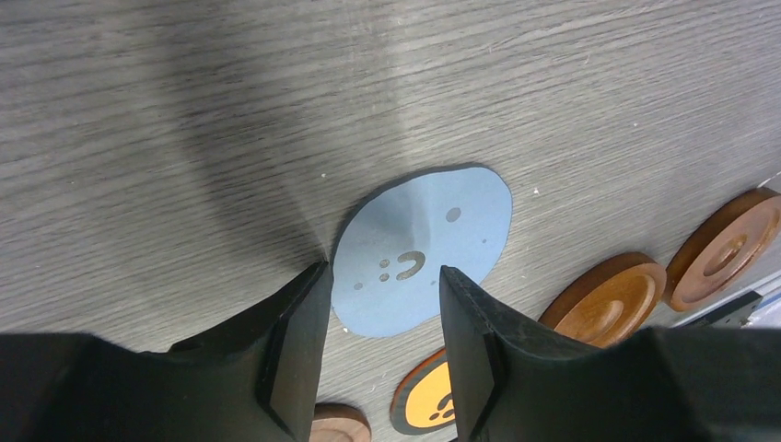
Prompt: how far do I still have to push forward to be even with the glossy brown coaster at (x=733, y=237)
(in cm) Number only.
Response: 8.9

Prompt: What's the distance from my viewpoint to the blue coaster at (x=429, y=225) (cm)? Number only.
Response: 15.8

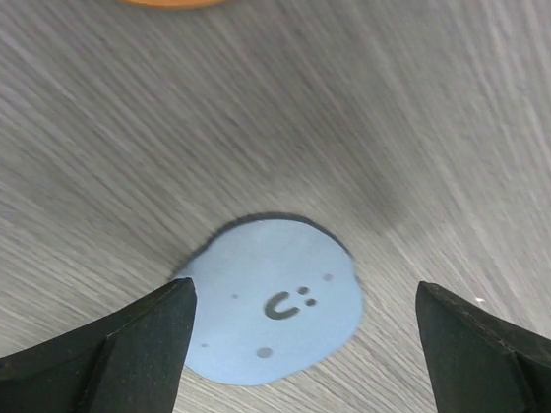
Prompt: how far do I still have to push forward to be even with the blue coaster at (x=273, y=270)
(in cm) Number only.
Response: 1.4

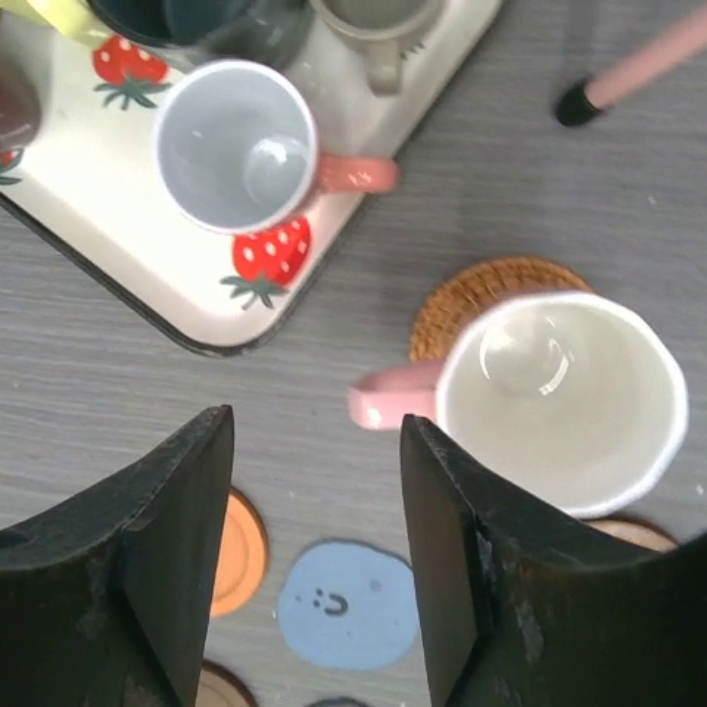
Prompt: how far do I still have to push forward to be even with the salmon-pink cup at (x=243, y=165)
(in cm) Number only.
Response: 20.7

